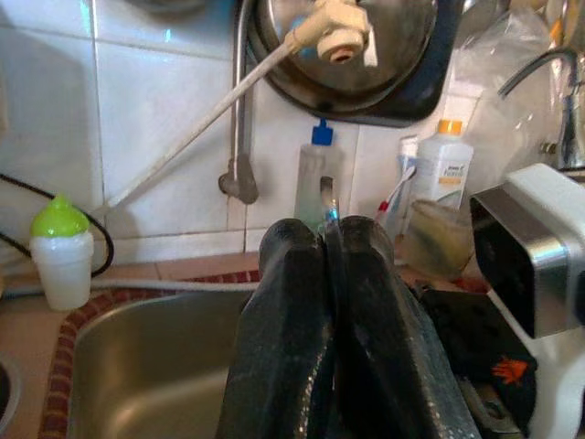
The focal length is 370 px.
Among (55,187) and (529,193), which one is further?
(55,187)

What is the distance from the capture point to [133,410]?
0.425m

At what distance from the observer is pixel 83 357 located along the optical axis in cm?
35.0

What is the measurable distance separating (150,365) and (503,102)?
2.366 ft

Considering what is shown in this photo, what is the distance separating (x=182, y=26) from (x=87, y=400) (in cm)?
42.2

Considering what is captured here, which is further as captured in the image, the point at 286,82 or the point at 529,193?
the point at 286,82

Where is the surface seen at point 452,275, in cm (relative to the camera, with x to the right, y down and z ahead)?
(23.6, 8.5, 54.4)

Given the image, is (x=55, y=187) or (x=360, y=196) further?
(x=360, y=196)

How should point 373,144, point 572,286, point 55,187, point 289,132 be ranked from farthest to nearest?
1. point 373,144
2. point 289,132
3. point 55,187
4. point 572,286

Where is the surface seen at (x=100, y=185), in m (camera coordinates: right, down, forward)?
(-0.239, -0.041, 0.452)

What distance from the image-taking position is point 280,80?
1.605ft

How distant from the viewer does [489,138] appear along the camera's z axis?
68.0 centimetres

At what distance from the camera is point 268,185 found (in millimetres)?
564

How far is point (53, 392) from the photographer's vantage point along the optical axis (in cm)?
28.0

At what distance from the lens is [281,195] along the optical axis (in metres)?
0.579

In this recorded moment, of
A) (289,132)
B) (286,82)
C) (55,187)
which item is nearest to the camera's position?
(55,187)

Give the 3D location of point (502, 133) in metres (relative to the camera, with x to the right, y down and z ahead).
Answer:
(0.389, -0.160, 0.680)

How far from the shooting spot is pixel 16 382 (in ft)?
0.934

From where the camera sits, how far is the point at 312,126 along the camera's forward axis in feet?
1.874

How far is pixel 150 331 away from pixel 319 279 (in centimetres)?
42.3

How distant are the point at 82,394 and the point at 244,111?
363 mm

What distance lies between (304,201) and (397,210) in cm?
15.1

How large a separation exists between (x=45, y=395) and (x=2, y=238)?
0.722ft
